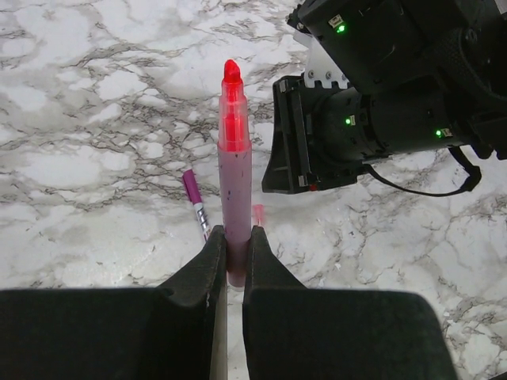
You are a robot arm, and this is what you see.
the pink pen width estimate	1.0 cm
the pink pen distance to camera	10.1 cm
